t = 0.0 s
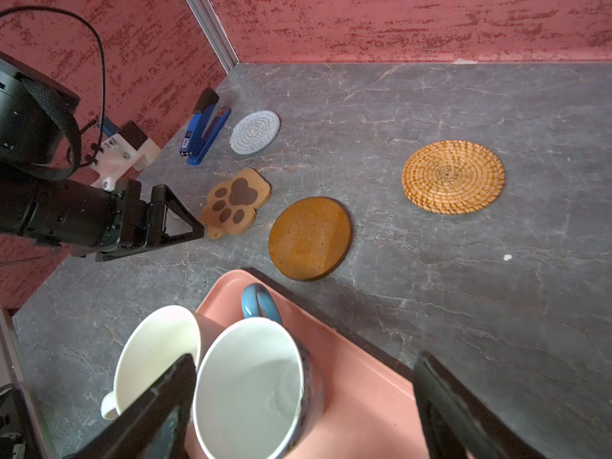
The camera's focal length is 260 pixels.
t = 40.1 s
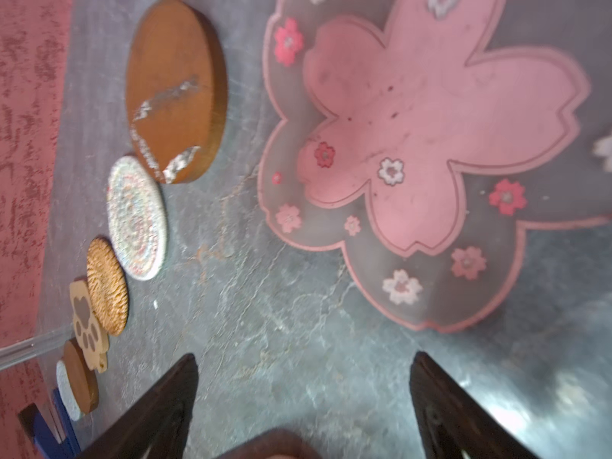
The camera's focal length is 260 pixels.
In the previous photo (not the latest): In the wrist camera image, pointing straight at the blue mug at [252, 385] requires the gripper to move down.
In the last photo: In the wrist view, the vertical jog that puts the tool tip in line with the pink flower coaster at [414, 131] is 7.2 cm up.
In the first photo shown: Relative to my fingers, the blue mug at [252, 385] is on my left.
